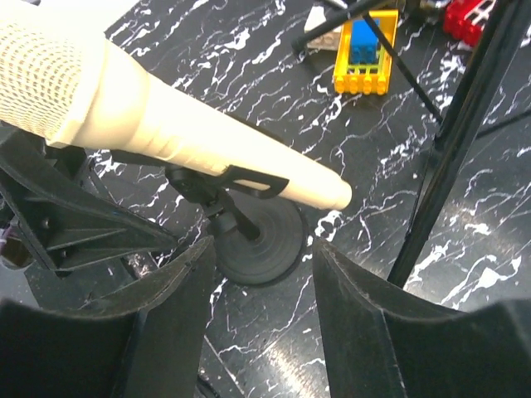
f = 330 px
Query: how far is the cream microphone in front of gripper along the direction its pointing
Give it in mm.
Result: 19
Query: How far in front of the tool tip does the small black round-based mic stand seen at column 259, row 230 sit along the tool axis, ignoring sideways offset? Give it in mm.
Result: 140
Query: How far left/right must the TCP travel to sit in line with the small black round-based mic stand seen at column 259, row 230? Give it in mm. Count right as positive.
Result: -7
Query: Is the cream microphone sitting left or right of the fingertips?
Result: left
